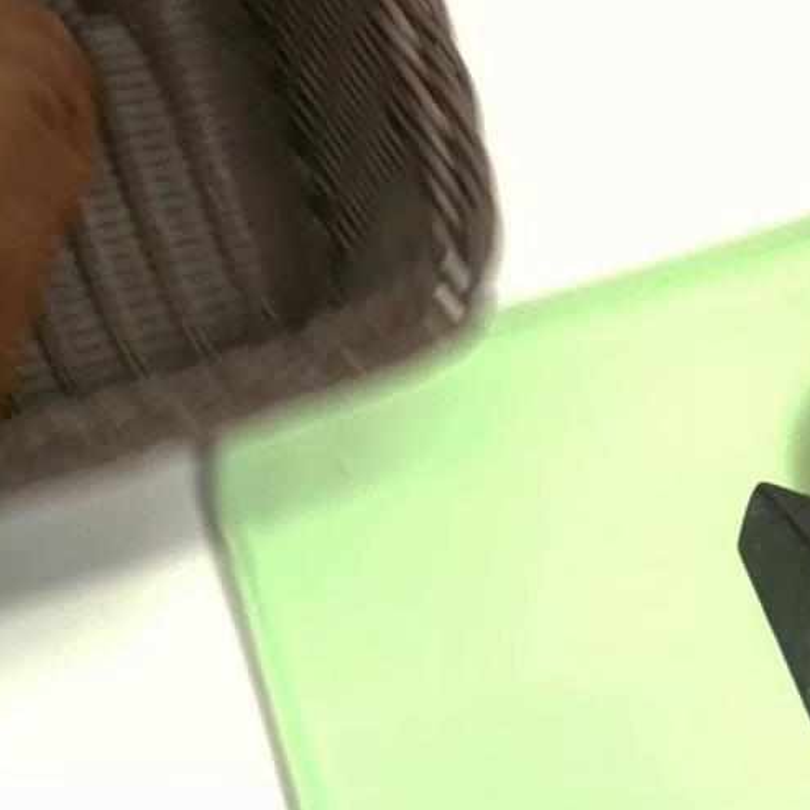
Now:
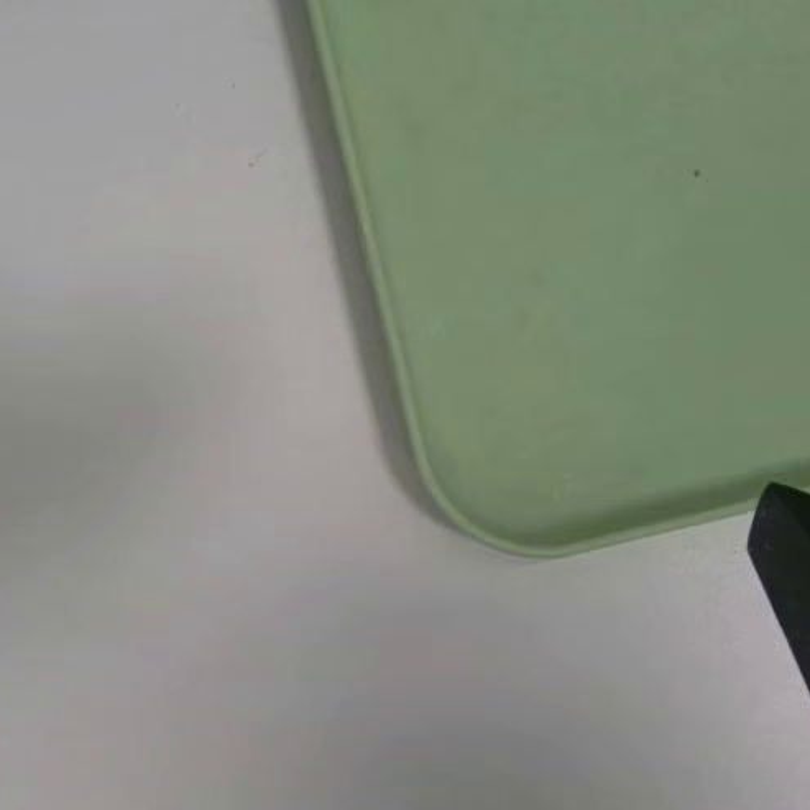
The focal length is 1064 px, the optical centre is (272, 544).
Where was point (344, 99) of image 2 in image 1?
out of view
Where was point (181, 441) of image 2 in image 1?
out of view
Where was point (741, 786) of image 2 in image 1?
out of view
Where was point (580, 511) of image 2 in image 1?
out of view
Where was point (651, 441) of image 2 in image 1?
out of view
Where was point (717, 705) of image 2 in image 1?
out of view
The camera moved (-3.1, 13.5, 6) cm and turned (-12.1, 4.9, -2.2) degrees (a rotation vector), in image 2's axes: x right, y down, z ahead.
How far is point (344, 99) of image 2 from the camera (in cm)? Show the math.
Same point in image 1: out of view, so can't triangulate
Depth ≈ 27.2 cm
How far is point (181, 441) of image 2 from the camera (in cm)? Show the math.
Same point in image 1: out of view, so can't triangulate
Depth ≈ 28.6 cm
